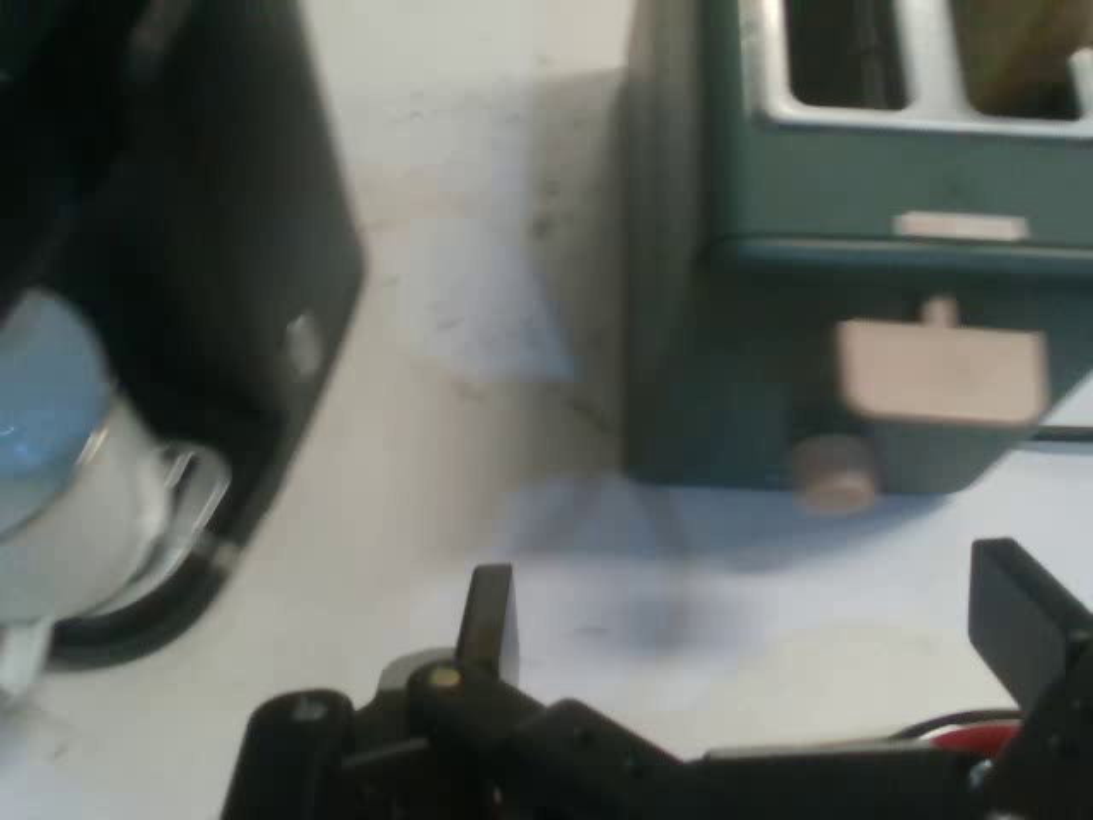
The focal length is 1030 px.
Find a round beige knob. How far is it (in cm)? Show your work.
Position in the image: (832, 465)
Edge pixels: (795, 480), (874, 470)
Apparent size = √((874 − 795)² + (480 − 470)²) = 80 px
Actual size ≈ 2.6 cm
Distance from the camera = focal length × actual size / apparent size = 1030 × 2.6 / 80 = 33.5 cm
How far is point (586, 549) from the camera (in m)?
0.382
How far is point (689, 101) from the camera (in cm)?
29.7
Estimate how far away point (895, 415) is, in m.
0.261
